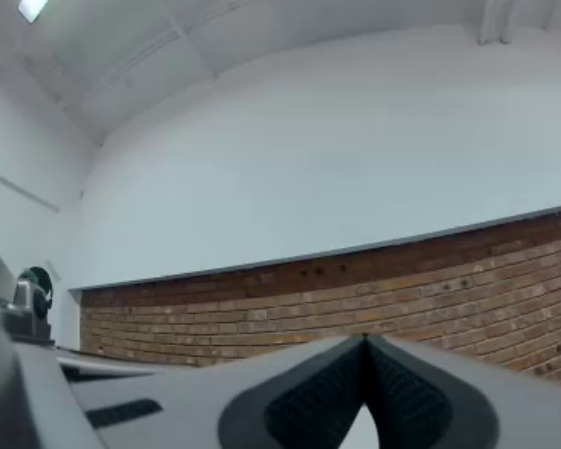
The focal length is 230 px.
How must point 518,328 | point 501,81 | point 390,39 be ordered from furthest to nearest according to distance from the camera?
1. point 390,39
2. point 501,81
3. point 518,328

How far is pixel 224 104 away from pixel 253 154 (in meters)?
0.681

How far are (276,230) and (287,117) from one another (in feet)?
2.456

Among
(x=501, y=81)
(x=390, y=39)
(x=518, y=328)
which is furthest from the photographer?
(x=390, y=39)

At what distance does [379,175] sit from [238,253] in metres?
0.775

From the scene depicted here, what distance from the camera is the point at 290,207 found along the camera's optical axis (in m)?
1.138

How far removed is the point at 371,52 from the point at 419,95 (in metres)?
0.610

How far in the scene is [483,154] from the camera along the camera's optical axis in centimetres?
78.1

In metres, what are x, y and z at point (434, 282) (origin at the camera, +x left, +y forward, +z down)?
(-0.654, 0.840, 0.268)

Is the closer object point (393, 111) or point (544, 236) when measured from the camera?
point (544, 236)

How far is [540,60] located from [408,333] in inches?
84.18

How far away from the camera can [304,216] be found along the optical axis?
1087mm

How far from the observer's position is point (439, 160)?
879 mm

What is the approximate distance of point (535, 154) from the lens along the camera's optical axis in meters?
0.644

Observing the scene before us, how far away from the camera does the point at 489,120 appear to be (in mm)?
816

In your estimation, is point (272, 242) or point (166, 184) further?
point (166, 184)

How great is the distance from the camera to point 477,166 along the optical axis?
0.780 metres

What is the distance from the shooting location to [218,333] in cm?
123.8

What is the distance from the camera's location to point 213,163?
152.0 cm

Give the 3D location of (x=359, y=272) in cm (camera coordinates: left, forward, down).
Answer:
(-35.4, 101.5, 22.4)

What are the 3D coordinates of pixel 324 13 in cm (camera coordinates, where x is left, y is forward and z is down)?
(-19.9, 141.9, -163.0)

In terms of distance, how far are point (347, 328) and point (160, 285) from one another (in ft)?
4.052

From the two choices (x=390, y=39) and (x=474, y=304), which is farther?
(x=390, y=39)
